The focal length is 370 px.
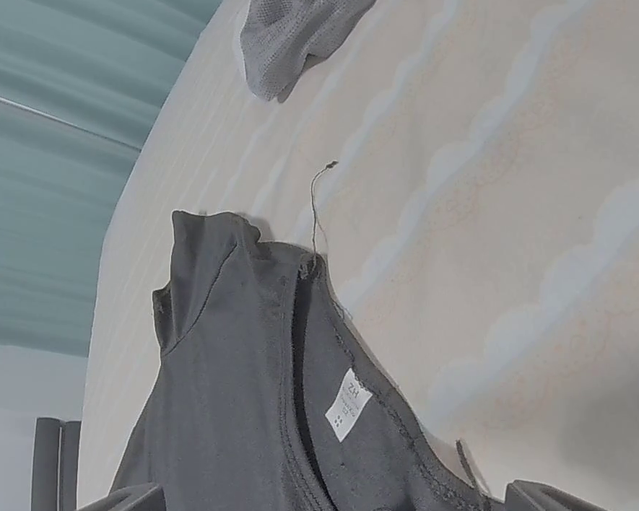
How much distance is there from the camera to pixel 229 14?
31.82 inches

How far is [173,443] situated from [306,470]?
0.20 meters

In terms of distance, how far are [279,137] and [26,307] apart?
2290mm

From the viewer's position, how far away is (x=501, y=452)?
11.1 cm

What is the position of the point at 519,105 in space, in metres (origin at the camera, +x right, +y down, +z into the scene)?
(0.088, -0.069, 0.150)

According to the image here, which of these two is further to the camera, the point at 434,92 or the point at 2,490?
the point at 2,490

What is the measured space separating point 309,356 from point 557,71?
0.615ft

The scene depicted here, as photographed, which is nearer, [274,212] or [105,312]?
[274,212]

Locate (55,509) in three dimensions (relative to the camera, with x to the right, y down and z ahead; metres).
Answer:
(-1.482, 1.349, 1.497)

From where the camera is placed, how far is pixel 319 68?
0.31 meters

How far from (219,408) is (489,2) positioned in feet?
1.06

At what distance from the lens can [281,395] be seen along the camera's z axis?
8.18 inches

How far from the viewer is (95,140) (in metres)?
1.38

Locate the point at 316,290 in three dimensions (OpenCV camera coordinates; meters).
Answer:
(-0.002, 0.020, 0.215)

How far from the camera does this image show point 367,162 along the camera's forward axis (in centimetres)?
22.1

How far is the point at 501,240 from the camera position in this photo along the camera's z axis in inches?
5.53

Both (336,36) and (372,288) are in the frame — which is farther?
(336,36)

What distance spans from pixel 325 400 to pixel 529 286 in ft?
0.38

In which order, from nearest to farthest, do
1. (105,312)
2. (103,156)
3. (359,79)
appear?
(359,79), (105,312), (103,156)

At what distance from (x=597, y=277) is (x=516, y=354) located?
3.9 centimetres

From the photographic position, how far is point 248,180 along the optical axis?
13.97 inches

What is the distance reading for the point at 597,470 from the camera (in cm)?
8.6

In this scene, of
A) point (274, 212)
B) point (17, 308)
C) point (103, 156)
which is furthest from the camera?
point (17, 308)
